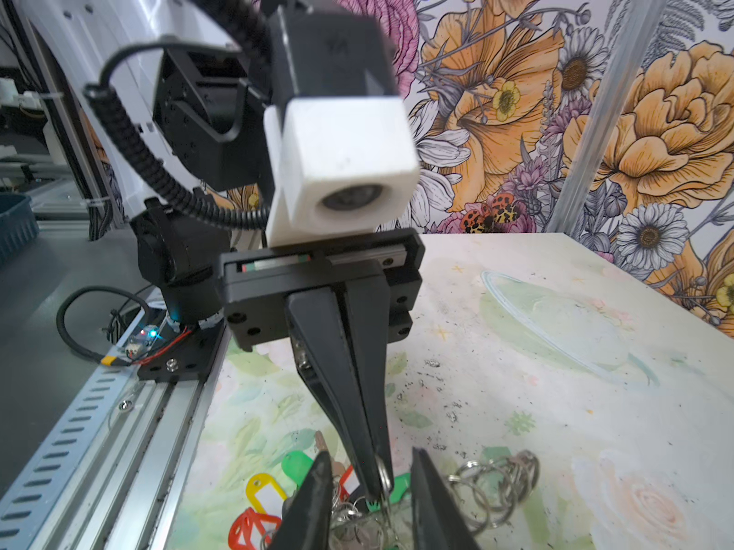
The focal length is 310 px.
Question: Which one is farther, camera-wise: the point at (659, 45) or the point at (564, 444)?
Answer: The point at (659, 45).

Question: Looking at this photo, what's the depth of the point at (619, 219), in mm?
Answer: Approximately 657 mm.

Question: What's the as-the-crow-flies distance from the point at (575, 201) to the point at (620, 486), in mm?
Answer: Approximately 663 mm.

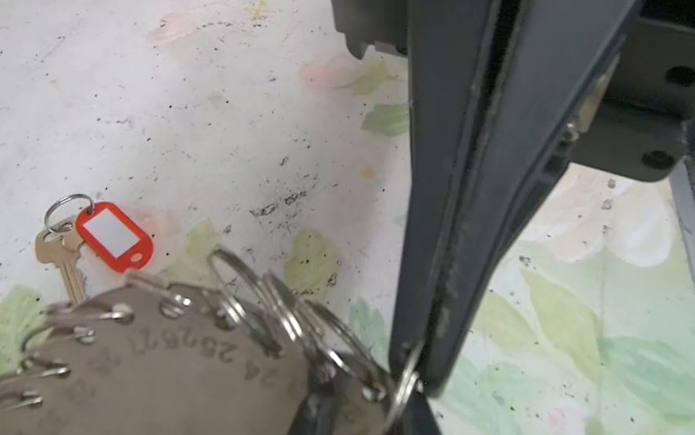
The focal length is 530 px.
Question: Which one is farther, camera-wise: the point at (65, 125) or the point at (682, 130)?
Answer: The point at (65, 125).

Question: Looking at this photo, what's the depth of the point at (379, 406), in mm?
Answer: Approximately 99 mm.

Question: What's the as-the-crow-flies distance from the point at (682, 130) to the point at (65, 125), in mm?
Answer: Approximately 336 mm.

